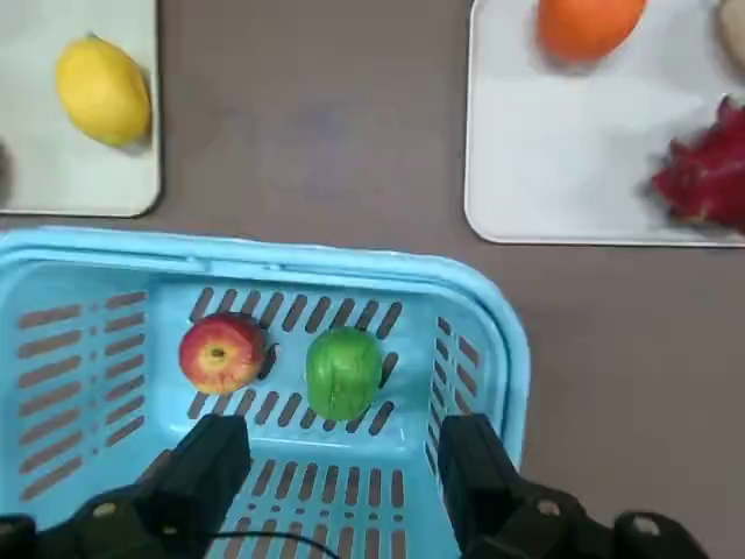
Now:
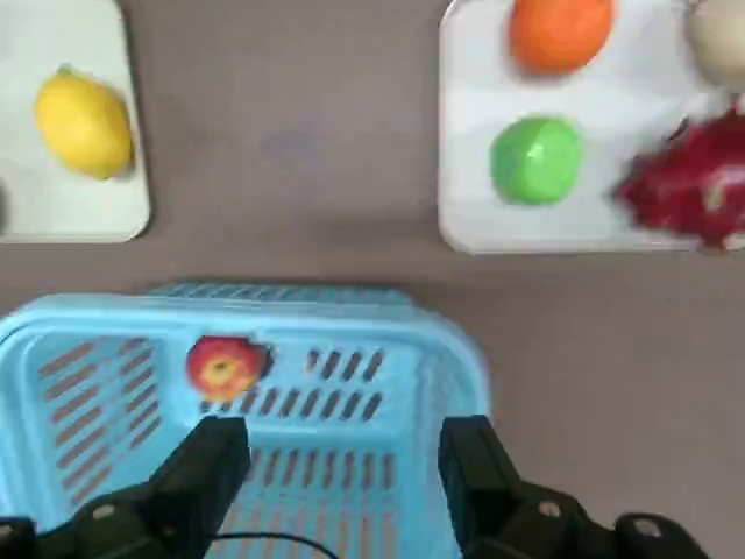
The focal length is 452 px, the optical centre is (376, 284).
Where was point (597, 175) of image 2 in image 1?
[627, 170]
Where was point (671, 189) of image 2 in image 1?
[711, 171]
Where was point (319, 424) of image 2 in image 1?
[322, 436]
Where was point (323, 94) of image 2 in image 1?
[349, 77]
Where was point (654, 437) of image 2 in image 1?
[696, 466]
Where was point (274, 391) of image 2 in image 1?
[274, 395]
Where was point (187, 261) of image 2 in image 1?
hidden
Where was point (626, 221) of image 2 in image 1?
[658, 219]
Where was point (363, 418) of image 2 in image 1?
[371, 432]
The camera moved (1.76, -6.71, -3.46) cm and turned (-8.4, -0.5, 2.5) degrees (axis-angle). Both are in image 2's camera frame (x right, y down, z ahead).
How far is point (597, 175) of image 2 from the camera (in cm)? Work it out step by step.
Same point in image 1: (627, 170)
Lens distortion: small
With the camera's turn undone = (627, 170) rotated by (8.4, 0.5, -2.5) degrees = (638, 84)
Parallax in y = 84 - 175 = -91 px
Pixels from centre = 84 - 284 = -200 px
Depth = (focal length * move down - pixels from centre * move ahead) / parallax = (452 * (-6.71) - (-200) * (-3.46)) / (-91) = (-3032.92 - 692) / (-91) = -3724.92 / (-91) = 40.9 cm
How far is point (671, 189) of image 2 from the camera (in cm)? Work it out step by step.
Same point in image 1: (711, 171)
Lens distortion: small
With the camera's turn undone = (711, 171) rotated by (8.4, 0.5, -2.5) degrees = (728, 80)
Parallax in y = 80 - 189 = -109 px
Pixels from centre = 80 - 284 = -204 px
Depth = (focal length * move down - pixels from centre * move ahead) / parallax = (452 * (-6.71) - (-204) * (-3.46)) / (-109) = (-3032.92 - 705.84) / (-109) = -3738.76 / (-109) = 34.3 cm
